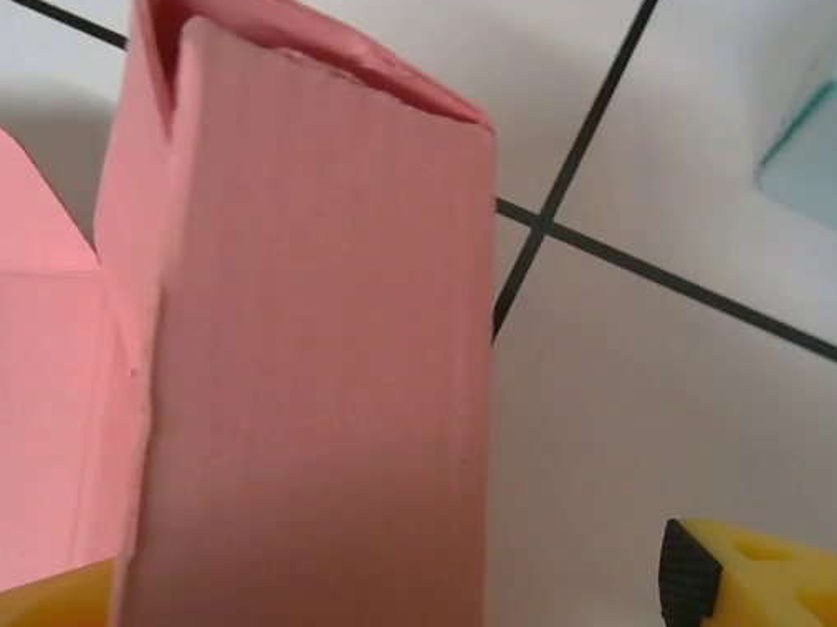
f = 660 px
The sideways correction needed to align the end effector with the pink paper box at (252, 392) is 2 cm left.
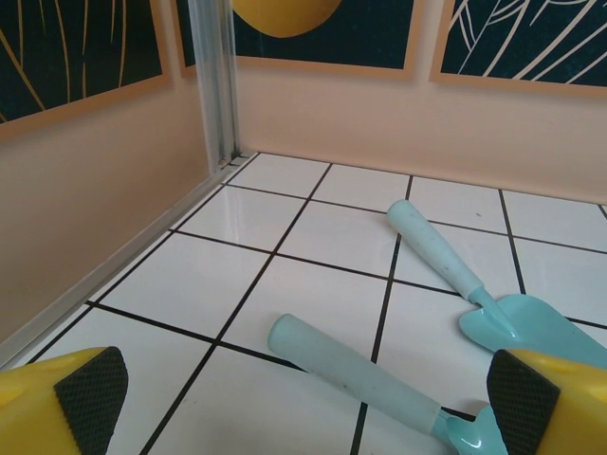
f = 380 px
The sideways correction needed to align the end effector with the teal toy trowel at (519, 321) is 15 cm right.
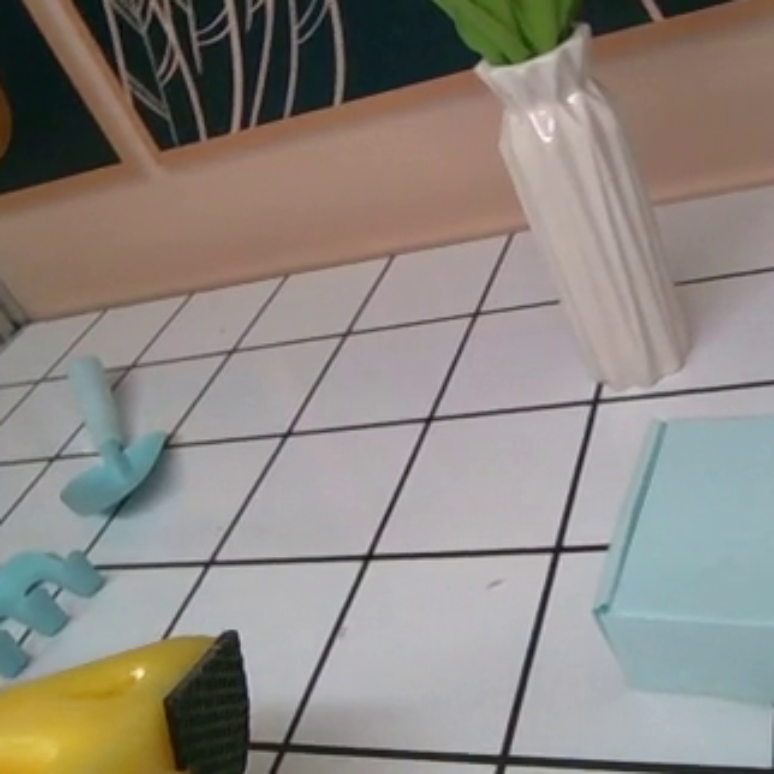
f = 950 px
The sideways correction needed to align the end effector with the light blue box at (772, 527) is 9 cm right.
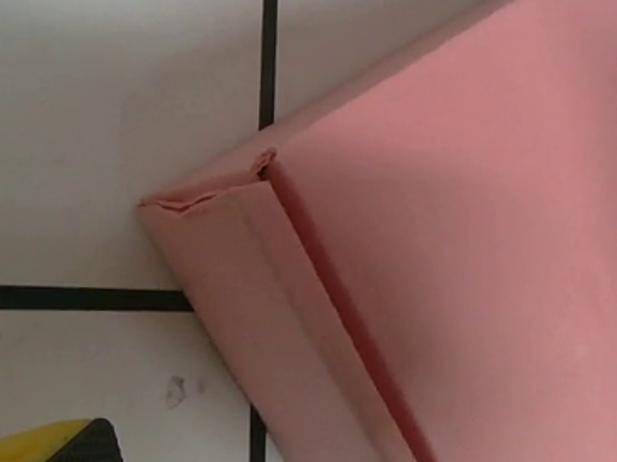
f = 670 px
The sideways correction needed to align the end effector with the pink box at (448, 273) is 1 cm right.
